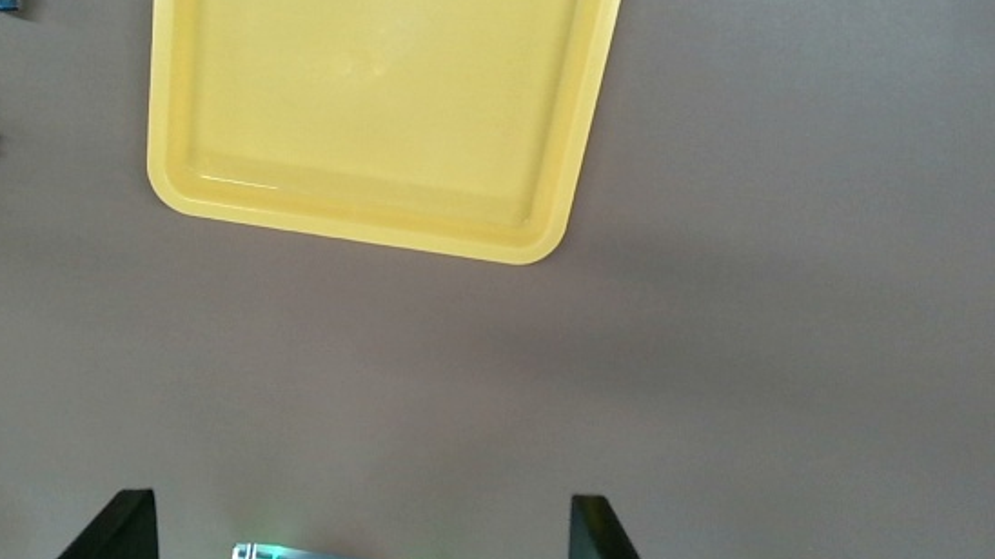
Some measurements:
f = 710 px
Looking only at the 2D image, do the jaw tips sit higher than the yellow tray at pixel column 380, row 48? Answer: no
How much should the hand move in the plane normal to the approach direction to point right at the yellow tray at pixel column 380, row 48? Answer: 1.5 cm left, 17.4 cm up
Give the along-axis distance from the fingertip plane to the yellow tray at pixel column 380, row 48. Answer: 40.0 cm
